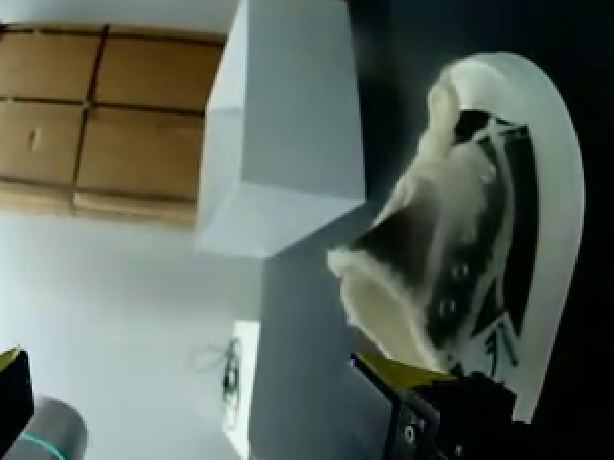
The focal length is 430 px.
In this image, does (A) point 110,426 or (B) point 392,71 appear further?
(A) point 110,426

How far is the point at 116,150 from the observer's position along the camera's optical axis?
55.73 inches

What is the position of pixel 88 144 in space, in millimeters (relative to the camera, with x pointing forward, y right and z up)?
(1384, -781, 310)

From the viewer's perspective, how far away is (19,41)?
1351 millimetres

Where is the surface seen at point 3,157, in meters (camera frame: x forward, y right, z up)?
(1.263, -1.093, 0.266)

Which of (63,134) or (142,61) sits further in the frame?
(142,61)

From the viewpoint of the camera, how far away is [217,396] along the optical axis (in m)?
1.520

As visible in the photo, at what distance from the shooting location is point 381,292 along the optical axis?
0.817 ft

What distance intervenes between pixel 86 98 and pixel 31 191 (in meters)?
0.417

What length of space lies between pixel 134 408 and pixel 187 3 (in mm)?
1770

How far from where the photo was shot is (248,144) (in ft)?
1.400

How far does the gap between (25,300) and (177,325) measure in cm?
58.7

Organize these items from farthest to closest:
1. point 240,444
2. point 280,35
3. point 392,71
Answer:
1. point 240,444
2. point 280,35
3. point 392,71

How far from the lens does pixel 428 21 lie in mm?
358

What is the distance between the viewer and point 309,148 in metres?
0.453

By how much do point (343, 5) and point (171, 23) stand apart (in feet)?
4.814

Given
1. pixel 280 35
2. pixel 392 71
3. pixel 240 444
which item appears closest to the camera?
pixel 392 71

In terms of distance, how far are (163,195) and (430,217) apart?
1.371m

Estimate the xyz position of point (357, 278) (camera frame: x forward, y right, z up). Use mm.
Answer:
(252, 30, -28)

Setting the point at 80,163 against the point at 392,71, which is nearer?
the point at 392,71

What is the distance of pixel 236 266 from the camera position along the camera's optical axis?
161.6cm

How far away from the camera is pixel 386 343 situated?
0.829 feet

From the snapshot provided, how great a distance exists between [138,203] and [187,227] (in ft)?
0.676
